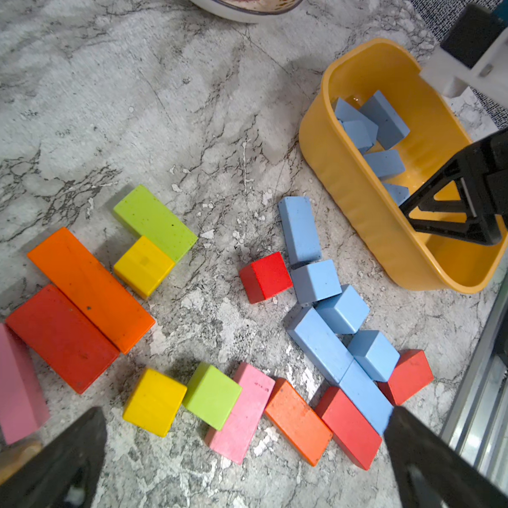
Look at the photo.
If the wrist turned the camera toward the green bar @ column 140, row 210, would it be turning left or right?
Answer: Left.
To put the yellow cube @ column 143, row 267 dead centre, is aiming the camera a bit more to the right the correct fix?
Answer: No.
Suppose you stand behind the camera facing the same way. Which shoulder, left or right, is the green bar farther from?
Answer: Right.
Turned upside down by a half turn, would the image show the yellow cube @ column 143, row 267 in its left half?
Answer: No.
